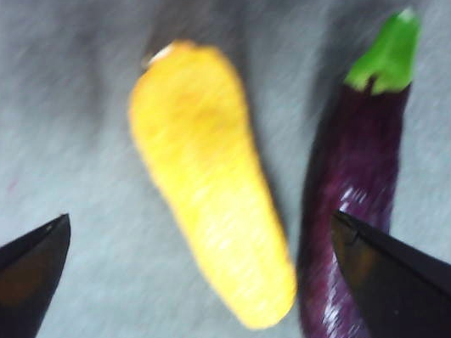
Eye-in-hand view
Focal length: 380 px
How far is it from the fingertips to the eggplant?
(A) 17.3 centimetres
(B) 7.9 centimetres
Answer: (B)
